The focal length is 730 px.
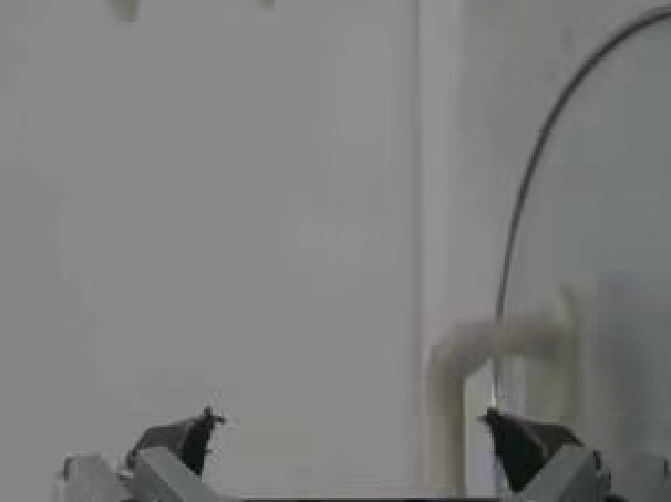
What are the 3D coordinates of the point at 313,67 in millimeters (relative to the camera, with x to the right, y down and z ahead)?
(-18, -149, 594)

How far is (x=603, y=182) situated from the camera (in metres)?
0.263

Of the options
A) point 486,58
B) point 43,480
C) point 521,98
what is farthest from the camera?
point 43,480

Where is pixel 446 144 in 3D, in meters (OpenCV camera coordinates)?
(0.076, -0.073, 0.504)

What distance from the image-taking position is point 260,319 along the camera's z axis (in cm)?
57.7

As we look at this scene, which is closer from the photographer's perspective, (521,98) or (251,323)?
(521,98)

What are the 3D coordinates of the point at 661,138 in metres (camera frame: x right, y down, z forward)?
(0.102, -0.035, 0.230)

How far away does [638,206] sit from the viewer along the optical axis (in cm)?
24.1

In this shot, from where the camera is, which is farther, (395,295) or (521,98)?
(395,295)

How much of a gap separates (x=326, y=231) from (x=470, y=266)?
0.582ft

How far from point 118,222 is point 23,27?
6.73 inches

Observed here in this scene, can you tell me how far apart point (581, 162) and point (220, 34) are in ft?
1.263

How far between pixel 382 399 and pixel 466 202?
20.8 cm

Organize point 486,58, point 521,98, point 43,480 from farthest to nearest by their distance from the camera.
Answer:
1. point 43,480
2. point 486,58
3. point 521,98

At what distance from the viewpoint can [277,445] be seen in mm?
573

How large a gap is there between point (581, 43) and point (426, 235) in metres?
0.294

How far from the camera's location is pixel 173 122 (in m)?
0.578

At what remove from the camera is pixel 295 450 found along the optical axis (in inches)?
22.65

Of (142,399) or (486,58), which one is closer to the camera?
(486,58)

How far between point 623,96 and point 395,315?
0.359 metres

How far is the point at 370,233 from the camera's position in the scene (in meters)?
0.594

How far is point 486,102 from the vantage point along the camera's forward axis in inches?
16.02

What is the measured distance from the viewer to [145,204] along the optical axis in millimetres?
570
